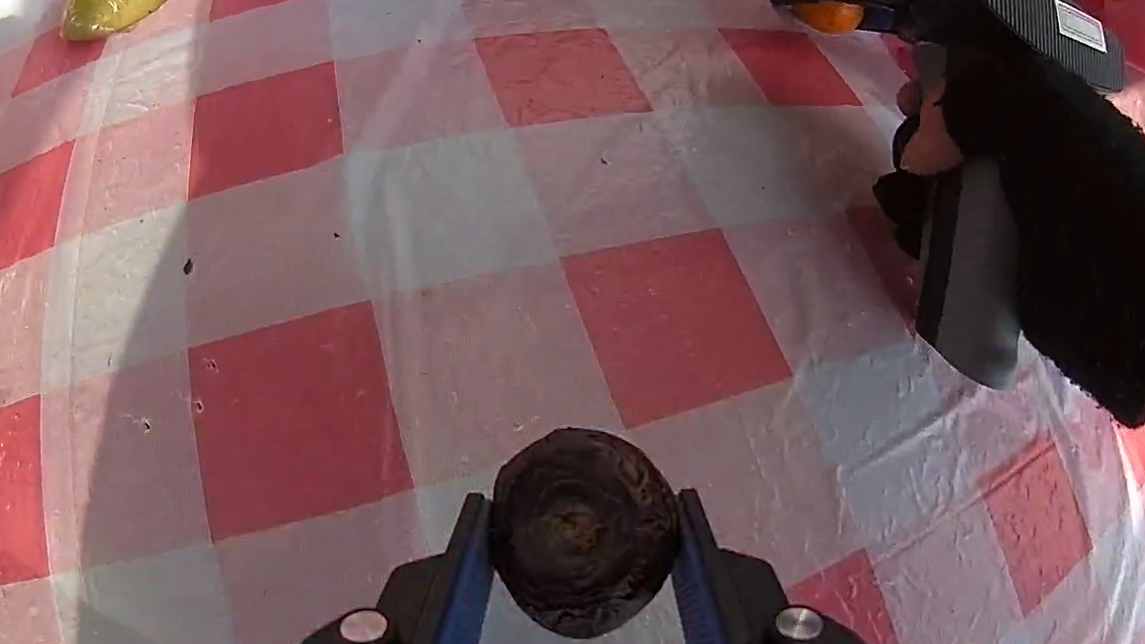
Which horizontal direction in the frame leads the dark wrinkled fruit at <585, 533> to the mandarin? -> right
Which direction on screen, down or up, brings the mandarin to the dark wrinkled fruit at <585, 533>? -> down
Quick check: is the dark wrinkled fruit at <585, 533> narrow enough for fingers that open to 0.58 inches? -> no
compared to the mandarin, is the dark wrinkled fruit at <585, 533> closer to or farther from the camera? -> closer
